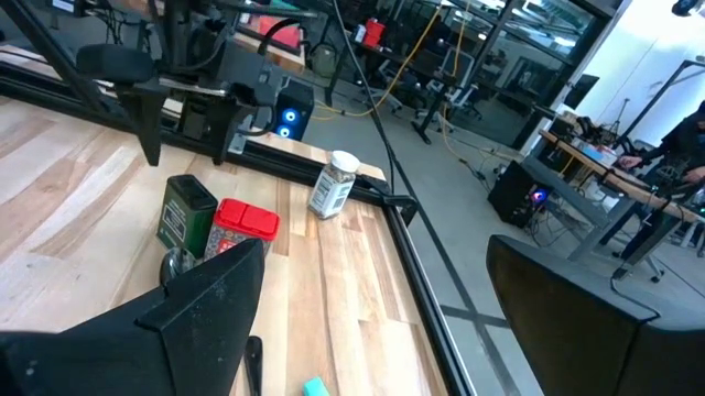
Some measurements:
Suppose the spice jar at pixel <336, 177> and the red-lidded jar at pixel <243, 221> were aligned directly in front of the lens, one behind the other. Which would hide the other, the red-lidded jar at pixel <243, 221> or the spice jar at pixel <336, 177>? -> The red-lidded jar.
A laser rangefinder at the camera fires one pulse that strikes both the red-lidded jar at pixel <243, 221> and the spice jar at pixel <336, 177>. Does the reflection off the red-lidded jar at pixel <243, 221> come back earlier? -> Yes.
